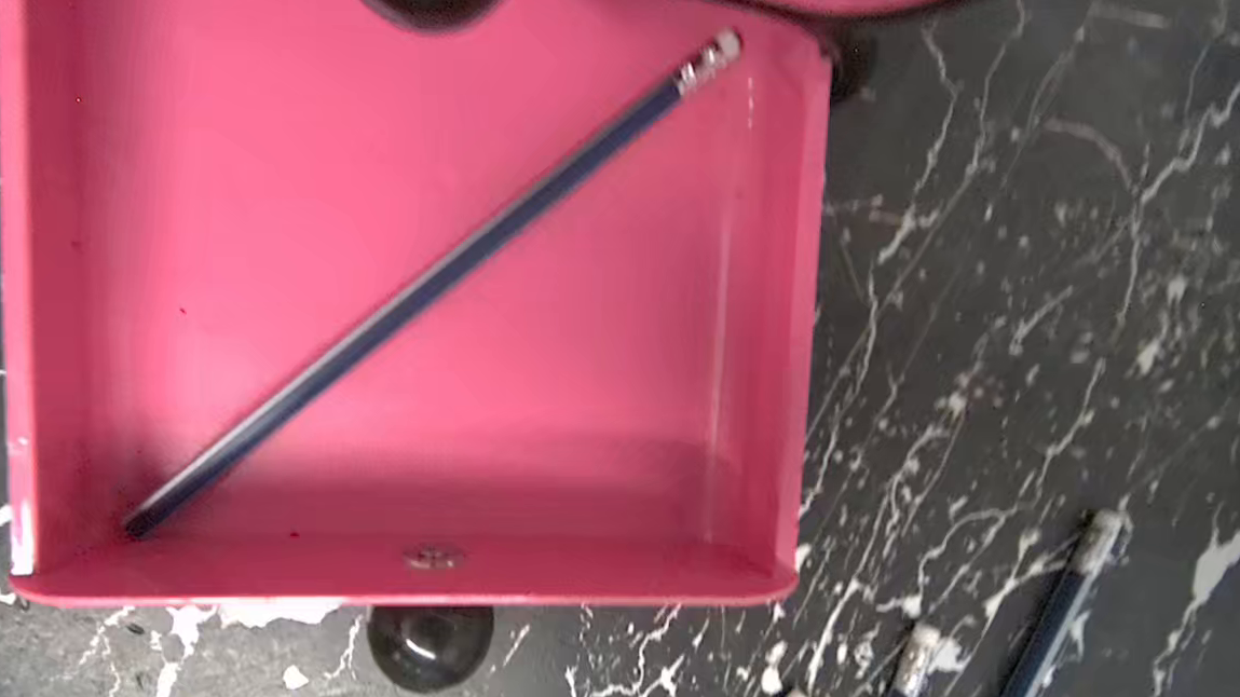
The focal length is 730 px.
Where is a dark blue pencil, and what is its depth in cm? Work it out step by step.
Position in the image: (725, 49)
Opposite edges: (126, 532), (737, 37)
Size in the image = sqrt((737 - 126)^2 + (532 - 37)^2) = 786 px
Physical size ≈ 19.5 cm
Depth = focal length * physical size / size in the image = 730 * 19.5 / 786 = 18.1 cm
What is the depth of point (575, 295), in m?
0.195
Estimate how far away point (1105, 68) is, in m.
0.222
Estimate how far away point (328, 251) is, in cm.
18.3
